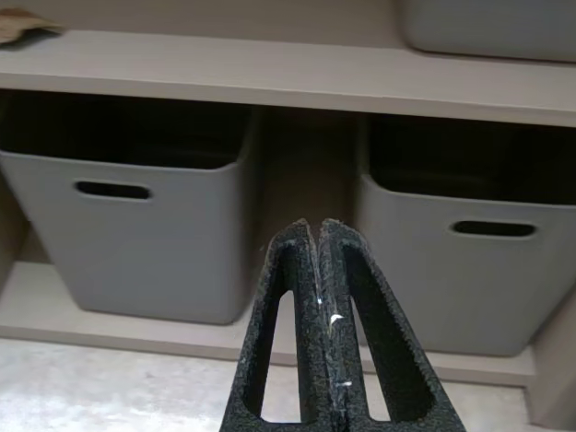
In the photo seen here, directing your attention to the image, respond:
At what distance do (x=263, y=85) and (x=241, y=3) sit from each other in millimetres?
121

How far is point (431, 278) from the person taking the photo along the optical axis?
62.5 centimetres

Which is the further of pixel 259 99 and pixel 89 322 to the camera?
pixel 89 322

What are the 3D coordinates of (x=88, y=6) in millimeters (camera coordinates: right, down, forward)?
(-178, -185, 533)

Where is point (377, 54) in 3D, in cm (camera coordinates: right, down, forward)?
(7.1, -13.0, 49.3)

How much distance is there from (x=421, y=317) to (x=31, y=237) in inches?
22.18

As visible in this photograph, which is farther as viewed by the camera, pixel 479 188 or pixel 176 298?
pixel 479 188

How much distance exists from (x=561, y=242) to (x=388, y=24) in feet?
0.850

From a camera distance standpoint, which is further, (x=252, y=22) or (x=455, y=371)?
(x=455, y=371)

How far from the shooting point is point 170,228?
2.025 ft

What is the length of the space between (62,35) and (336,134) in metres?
0.609

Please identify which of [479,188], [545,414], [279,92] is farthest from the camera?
[479,188]

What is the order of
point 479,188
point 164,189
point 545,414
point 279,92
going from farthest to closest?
1. point 479,188
2. point 545,414
3. point 164,189
4. point 279,92

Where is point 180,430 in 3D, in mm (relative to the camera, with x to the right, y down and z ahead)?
(-135, 267, 714)

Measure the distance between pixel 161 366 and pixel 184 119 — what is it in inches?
13.98

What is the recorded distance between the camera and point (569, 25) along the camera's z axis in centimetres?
45.5

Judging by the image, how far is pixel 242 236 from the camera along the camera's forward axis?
2.167ft

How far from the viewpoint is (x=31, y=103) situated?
0.644 meters

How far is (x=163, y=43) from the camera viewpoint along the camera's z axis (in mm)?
498

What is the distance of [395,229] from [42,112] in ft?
1.342

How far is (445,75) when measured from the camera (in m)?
0.477

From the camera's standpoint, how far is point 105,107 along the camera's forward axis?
841mm

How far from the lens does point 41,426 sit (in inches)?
27.92
